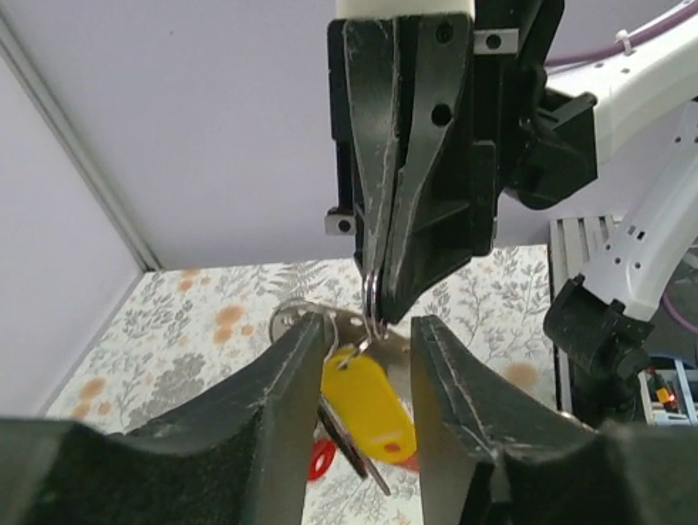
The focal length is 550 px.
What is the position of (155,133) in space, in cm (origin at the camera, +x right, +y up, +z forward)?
(-30.6, 20.5, 88.9)

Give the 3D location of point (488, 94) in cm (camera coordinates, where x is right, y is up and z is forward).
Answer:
(6.0, 7.2, 23.3)

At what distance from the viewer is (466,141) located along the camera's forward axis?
22.3cm

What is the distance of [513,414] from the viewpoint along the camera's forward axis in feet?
0.26

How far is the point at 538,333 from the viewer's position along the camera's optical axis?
2.216ft

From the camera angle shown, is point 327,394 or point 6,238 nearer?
point 327,394

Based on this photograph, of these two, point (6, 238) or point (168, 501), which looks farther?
point (6, 238)

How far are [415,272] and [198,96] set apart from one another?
72.3cm

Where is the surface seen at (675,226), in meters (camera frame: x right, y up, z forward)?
(0.276, 0.030, 0.449)

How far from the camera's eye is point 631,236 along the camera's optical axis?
47.6 cm

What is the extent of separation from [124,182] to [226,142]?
226 millimetres

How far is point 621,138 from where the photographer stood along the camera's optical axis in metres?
0.35

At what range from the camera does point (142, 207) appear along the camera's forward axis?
3.277 feet

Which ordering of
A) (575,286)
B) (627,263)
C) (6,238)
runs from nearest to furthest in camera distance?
(627,263) < (575,286) < (6,238)

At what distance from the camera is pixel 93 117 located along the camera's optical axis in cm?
89.7

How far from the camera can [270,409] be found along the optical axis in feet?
0.28

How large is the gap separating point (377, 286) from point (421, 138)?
60 mm

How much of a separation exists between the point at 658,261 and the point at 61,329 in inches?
33.43

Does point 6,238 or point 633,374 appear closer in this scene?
point 633,374

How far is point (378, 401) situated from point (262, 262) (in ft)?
2.83

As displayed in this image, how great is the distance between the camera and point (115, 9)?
2.528ft

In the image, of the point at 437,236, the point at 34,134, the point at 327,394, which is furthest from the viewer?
the point at 34,134

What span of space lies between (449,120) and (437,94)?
0.035ft
